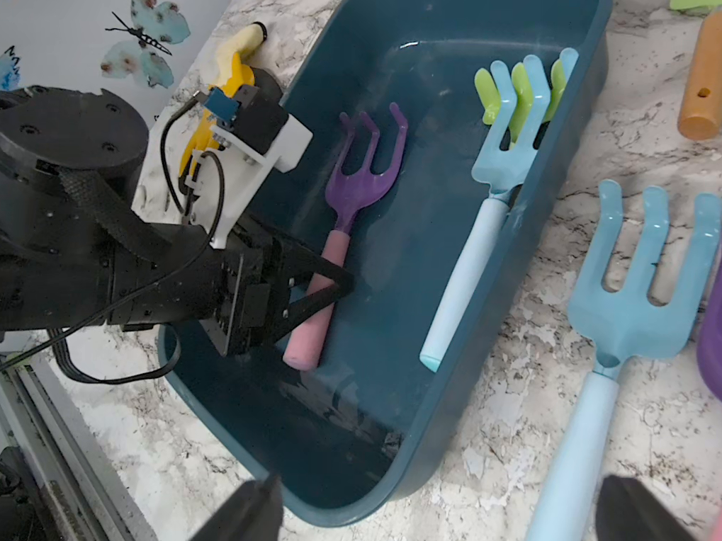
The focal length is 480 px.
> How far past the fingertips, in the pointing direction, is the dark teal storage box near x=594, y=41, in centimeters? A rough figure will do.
23 cm
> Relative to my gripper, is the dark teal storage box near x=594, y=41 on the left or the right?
right
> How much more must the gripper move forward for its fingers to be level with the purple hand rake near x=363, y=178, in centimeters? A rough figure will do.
32 cm
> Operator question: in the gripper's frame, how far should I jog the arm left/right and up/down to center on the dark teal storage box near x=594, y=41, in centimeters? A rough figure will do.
right by 9 cm, up by 6 cm
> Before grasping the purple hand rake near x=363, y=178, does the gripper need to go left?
yes
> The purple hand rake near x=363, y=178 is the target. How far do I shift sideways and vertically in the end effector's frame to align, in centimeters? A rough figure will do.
left by 5 cm, down by 5 cm
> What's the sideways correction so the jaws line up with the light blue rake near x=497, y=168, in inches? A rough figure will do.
right by 2 in
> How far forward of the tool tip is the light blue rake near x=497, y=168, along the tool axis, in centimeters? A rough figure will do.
24 cm
